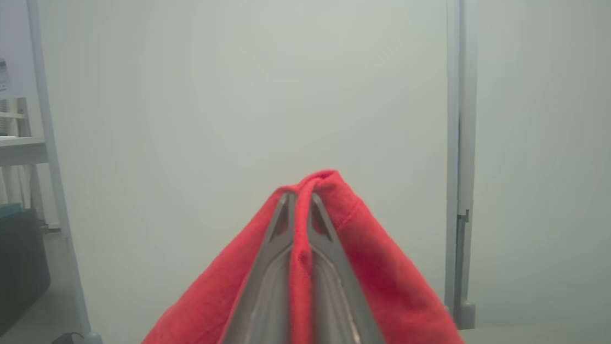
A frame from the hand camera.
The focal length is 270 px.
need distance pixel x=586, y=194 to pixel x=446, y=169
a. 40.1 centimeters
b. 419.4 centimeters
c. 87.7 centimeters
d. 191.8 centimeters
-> a. 40.1 centimeters
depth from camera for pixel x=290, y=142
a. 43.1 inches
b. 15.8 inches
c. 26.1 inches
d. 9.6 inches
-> c. 26.1 inches
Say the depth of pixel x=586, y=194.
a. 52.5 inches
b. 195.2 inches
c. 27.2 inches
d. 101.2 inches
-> c. 27.2 inches
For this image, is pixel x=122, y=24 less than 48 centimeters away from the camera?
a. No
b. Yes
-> a. No
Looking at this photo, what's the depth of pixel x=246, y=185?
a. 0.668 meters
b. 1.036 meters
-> a. 0.668 meters
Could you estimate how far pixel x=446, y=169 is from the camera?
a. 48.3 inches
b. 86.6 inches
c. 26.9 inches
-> c. 26.9 inches
